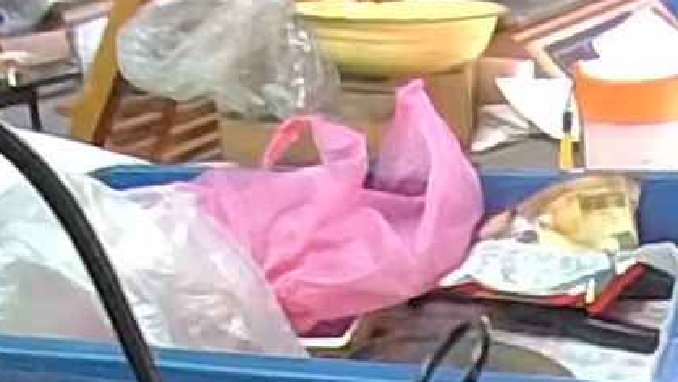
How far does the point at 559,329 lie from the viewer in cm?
59.8

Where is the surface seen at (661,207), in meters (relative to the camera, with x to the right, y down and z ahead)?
(0.185, 0.010, 0.644)

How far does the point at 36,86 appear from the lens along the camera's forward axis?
2242 millimetres

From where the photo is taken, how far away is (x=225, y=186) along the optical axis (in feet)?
2.197

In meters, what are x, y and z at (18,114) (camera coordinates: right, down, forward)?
(-0.651, -0.156, 2.290)

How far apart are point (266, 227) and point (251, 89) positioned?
0.990 feet

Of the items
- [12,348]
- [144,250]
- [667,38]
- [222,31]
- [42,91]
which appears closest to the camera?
[12,348]

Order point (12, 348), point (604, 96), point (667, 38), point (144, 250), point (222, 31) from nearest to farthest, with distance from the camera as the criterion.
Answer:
point (12, 348), point (144, 250), point (604, 96), point (222, 31), point (667, 38)

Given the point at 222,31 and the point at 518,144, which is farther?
the point at 518,144

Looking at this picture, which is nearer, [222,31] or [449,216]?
[449,216]

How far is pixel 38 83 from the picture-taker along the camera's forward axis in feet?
7.368

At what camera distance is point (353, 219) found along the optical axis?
620mm

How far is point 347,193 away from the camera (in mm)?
641

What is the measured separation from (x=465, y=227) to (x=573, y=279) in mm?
77

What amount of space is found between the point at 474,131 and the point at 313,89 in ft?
0.699

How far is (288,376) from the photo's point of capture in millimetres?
441

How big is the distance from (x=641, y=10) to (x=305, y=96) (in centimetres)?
58.0

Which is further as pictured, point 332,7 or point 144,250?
point 332,7

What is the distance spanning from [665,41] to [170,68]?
67.6 centimetres

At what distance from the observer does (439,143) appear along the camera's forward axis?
2.064ft

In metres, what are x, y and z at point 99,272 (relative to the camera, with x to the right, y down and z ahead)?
(-0.063, 0.022, 0.298)

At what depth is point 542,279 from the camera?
59.8 centimetres

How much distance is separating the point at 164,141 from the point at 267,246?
68.7 centimetres
